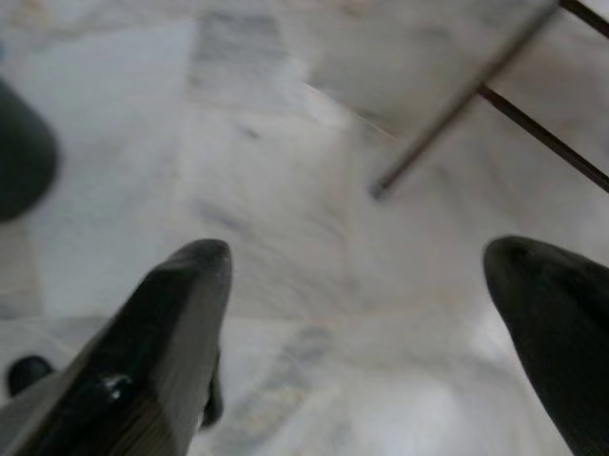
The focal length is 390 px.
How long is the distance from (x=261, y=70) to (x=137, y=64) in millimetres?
258

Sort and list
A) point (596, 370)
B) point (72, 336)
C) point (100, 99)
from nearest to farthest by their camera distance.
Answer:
point (596, 370), point (72, 336), point (100, 99)

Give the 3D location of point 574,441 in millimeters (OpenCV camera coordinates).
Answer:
(50, 40, 70)

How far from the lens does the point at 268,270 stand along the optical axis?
0.699 metres

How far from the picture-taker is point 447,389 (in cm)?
72.5

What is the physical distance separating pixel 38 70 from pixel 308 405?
2.830 ft

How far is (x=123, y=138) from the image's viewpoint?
2.486ft

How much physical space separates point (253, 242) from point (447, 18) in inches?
26.27

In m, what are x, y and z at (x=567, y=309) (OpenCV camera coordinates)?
(0.047, 0.015, 0.068)

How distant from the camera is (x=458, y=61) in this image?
0.849m

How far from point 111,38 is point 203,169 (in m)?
0.371

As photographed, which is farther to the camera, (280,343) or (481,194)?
(481,194)

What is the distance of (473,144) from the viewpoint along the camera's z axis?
84.9 cm

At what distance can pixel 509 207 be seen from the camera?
2.768 ft

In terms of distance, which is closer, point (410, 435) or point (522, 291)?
point (522, 291)

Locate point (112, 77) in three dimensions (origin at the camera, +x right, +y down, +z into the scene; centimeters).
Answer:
(-39.3, -30.4, 79.6)

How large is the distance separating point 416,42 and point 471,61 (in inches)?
5.18

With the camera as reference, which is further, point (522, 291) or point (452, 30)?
point (452, 30)

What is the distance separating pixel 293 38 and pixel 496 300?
831 millimetres

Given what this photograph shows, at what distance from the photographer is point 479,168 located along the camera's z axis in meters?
0.845

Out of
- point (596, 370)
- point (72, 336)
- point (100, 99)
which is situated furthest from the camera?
point (100, 99)

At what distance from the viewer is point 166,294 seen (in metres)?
0.065

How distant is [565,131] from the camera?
0.856m
